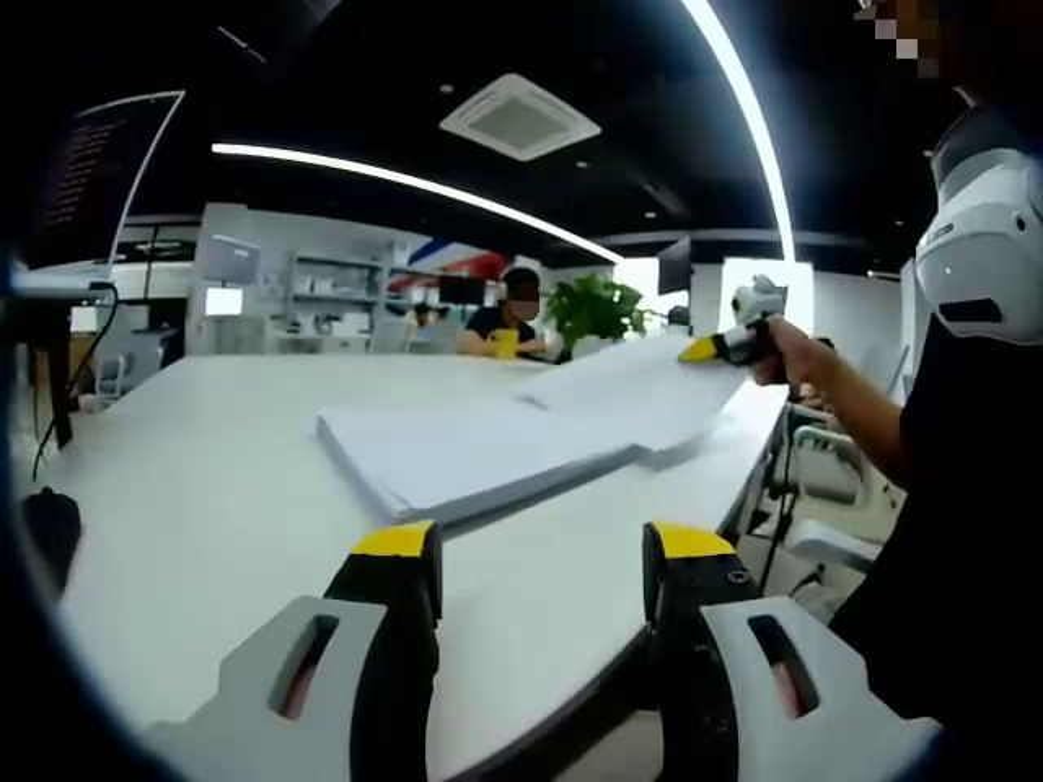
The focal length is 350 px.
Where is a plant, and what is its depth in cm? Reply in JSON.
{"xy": [592, 305], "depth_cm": 94.6}
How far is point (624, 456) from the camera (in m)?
0.328
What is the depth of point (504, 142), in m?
2.360
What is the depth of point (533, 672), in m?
0.089
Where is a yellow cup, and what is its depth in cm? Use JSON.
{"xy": [506, 338], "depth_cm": 136.3}
